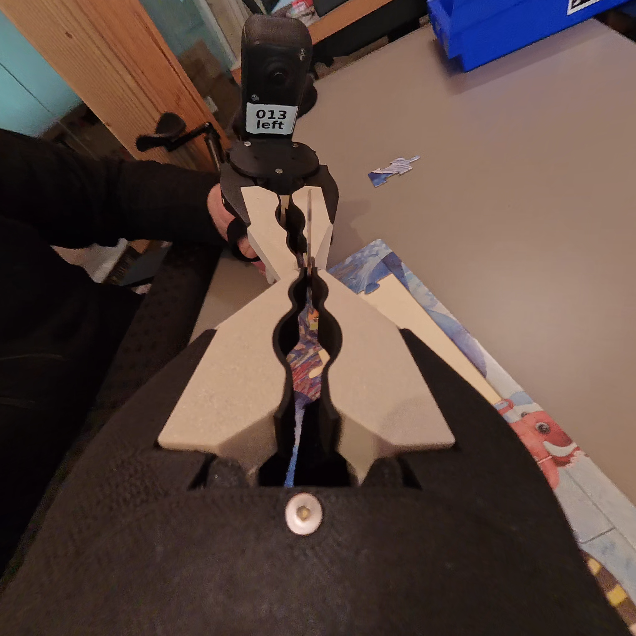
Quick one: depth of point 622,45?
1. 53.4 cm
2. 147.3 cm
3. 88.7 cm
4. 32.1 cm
4
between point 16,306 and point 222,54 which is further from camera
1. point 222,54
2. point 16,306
1
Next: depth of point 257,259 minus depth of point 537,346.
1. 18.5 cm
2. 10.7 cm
2
